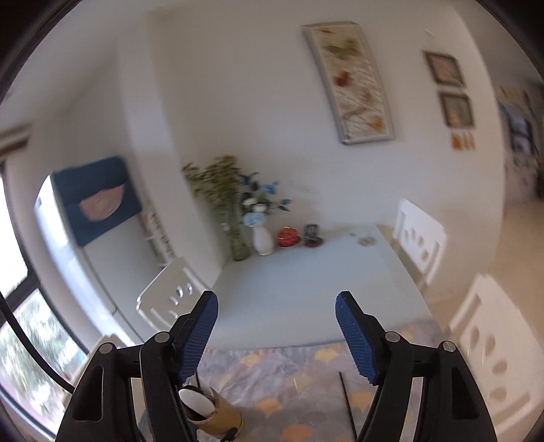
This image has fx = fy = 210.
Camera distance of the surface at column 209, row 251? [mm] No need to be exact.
986 mm
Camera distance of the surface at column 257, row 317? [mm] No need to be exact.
654 mm
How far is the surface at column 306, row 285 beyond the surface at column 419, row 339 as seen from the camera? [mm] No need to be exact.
360 mm
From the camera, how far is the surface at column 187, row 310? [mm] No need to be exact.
822 mm
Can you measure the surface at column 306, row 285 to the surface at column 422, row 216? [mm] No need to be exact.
506 mm
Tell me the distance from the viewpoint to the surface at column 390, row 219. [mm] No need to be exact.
985 mm
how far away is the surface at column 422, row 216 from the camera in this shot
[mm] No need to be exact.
622 mm
